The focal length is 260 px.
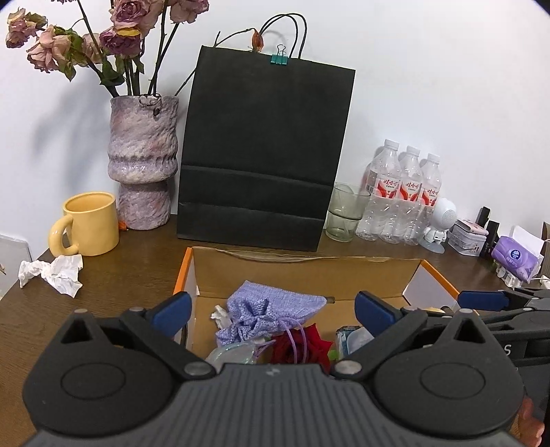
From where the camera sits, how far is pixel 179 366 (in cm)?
5.9

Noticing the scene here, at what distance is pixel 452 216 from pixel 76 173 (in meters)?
0.92

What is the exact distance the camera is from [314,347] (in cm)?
21.1

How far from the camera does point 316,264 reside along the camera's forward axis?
0.31m

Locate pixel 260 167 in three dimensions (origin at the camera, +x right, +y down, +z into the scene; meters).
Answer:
(-0.022, -0.101, 0.404)

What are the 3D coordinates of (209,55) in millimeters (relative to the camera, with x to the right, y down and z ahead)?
(-100, -271, 322)

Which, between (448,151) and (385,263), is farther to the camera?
(448,151)

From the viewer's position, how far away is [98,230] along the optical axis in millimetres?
325

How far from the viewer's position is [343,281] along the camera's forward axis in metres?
0.33

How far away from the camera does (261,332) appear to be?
0.20m

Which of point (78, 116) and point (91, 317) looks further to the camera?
point (78, 116)

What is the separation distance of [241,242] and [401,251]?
1.168 feet

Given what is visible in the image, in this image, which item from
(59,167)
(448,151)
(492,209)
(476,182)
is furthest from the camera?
(492,209)

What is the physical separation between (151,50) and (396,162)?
56.7 centimetres

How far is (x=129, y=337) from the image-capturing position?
3.04 inches

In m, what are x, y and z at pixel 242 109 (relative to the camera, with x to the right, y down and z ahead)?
(-0.049, -0.187, 0.365)

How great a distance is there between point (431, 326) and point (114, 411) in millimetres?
103

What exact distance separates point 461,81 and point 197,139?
64.9 cm

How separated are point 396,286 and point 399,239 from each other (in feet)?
0.87

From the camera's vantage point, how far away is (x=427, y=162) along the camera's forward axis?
511 millimetres

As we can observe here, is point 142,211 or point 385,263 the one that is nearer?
point 385,263

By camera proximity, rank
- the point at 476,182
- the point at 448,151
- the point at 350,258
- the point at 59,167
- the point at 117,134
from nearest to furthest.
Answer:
1. the point at 350,258
2. the point at 117,134
3. the point at 59,167
4. the point at 448,151
5. the point at 476,182

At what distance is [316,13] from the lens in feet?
1.23
